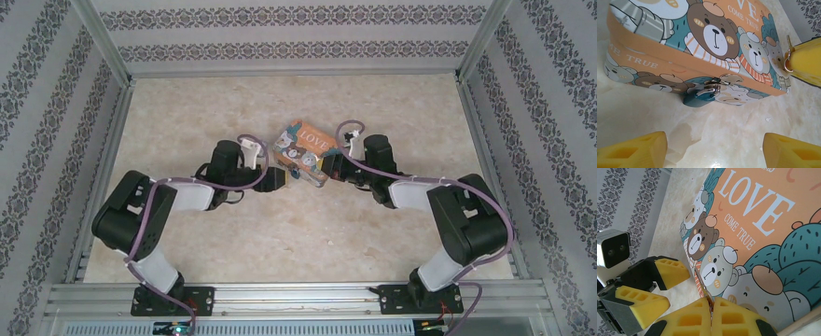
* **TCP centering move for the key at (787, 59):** 72 mm to the right, then 33 mm up.
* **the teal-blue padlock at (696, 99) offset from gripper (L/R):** 18 mm to the left.
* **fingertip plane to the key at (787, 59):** 72 mm.
